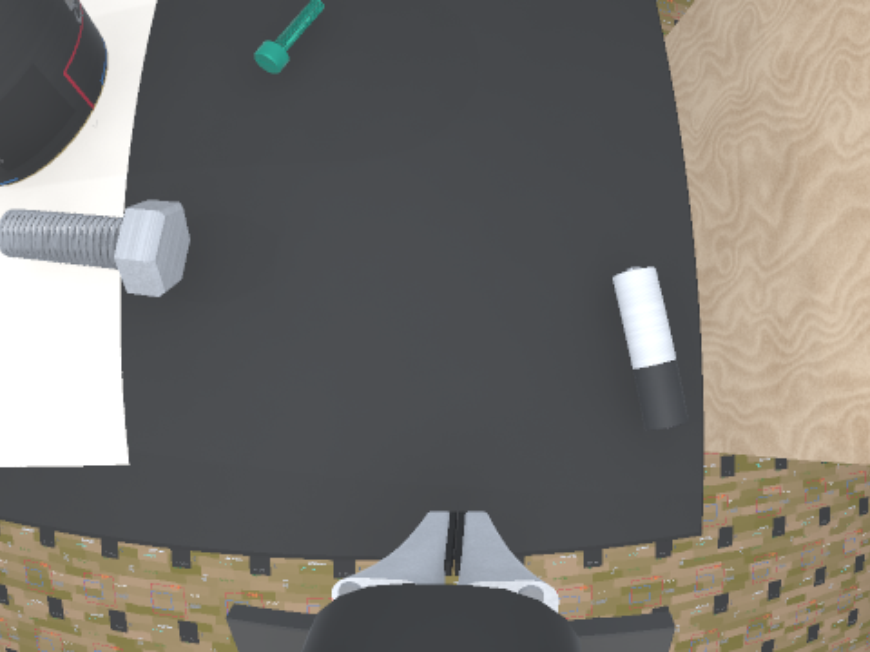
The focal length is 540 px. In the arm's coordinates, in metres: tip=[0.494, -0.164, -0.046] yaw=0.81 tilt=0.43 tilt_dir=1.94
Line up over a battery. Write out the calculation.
Battery: at (651, 348)
Where the gripper would land: (455, 513)
Offset right in the image ≈ 0.058 m
Offset up in the image ≈ 0.049 m
Image right, in the arm's axes = (cos(yaw), sin(yaw)) = (cos(0.81), sin(0.81)) = (0.689, 0.724)
Image up, in the arm's axes = (-sin(yaw), cos(yaw)) = (-0.724, 0.689)
Move = offset right * image right + offset up * image up = 0.058 * (0.689, 0.724) + 0.049 * (-0.724, 0.689) = (0.004, 0.076) m
Goal = tip + move = (0.494, -0.164) + (0.004, 0.076) = (0.498, -0.088) m
Distance to move = sqrt(0.004^2 + 0.076^2) = 0.076 m
Already lined up (within 0.02 m)? 0.076 >= 0.02, so no
